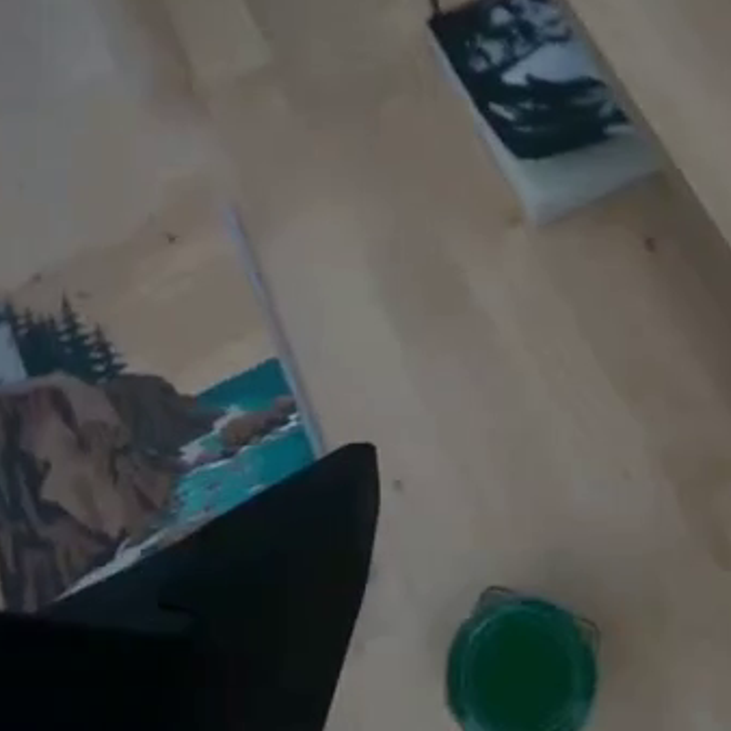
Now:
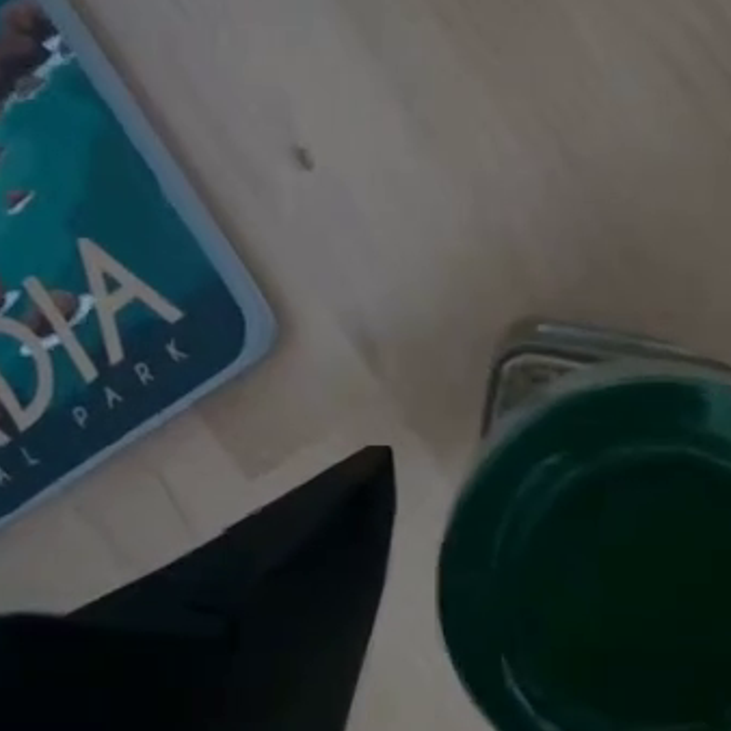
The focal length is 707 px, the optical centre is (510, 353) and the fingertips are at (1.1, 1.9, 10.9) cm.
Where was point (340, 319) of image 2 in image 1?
[400, 577]
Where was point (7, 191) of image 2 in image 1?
[249, 480]
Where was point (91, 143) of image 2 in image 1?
[298, 464]
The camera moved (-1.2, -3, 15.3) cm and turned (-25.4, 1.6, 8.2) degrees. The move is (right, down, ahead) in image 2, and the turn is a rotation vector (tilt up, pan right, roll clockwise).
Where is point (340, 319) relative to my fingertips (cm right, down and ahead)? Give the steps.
Match in image 1: (400, 577)
Lens distortion: small
Corrected for the turn = (400, 577) rotated by (25.4, -1.6, -8.2) degrees = (394, 271)
Disparity in x = 394 - 340 = 54 px
Pixels from centre = 394 - 510 = -116 px
Depth = (focal length * move right - pixels from centre * move ahead) / disparity = (707 * (-1.2) - (-116) * 15.3) / 54 = (-848.4 - (-1774.8)) / 54 = 926.4 / 54 = 17.2 cm
Right of the camera = (x - centre x) * depth / focal length = (340 - 510) * 17.2 / 707 = -4.1 cm
Down from the camera = (y - centre y) * depth / focal length = (319 - 353) * 17.2 / 707 = -0.8 cm
Offset = (right, down, depth) - fingertips = (-4.1, -0.8, 17.2) - (1.1, 1.9, 10.9) = (-5.2, -2.7, 6.3) cm
Would closing now pinch that exact spot? no
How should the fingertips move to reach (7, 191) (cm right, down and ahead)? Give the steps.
Match in image 1: (249, 480)
Lens distortion: small
Corrected for the turn = (249, 480) rotated by (25.4, -1.6, -8.2) degrees = (222, 201)
Disparity in x = 222 - 7 = 215 px
Pixels from centre = 222 - 510 = -288 px
Depth = (focal length * move right - pixels from centre * move ahead) / disparity = (707 * (-1.2) - (-288) * 15.3) / 215 = (-848.4 - (-4406.4)) / 215 = 3558 / 215 = 16.5 cm
Right of the camera ≈ -11.9 cm
Down from the camera ≈ -3.9 cm
Offset = (right, down, depth) - fingertips = (-11.9, -3.9, 16.5) - (1.1, 1.9, 10.9) = (-13.0, -5.8, 5.6) cm
Would closing now pinch that exact spot? no
